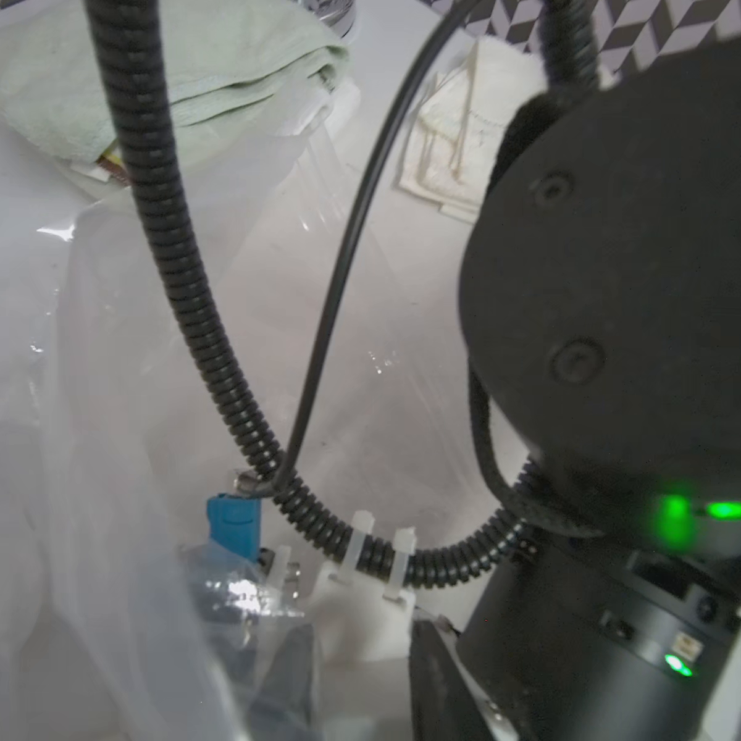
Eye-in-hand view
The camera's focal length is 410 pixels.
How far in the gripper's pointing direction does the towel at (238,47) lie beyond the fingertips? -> 27.1 centimeters
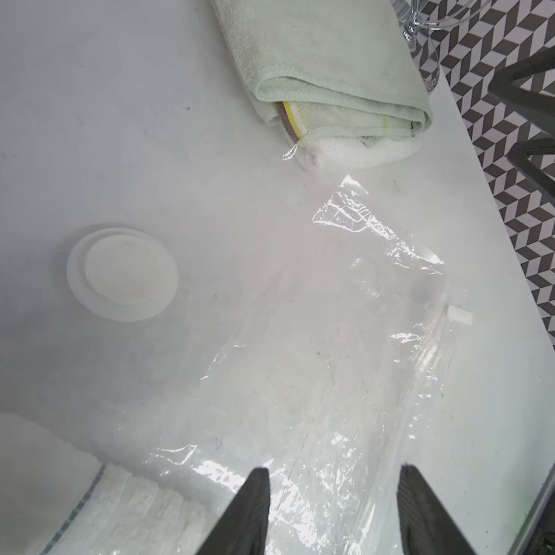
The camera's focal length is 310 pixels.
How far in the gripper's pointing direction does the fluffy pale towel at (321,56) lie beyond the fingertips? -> 24.2 centimeters
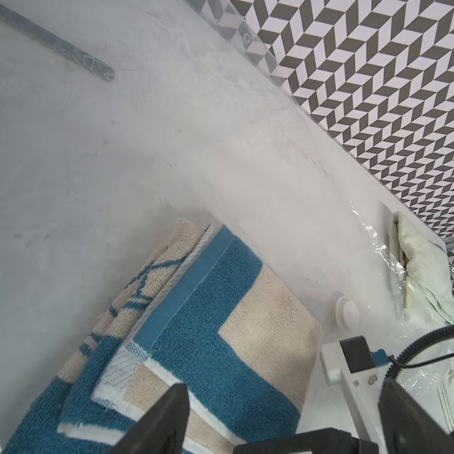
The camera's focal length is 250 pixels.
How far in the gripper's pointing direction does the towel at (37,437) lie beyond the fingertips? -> 2.1 centimeters
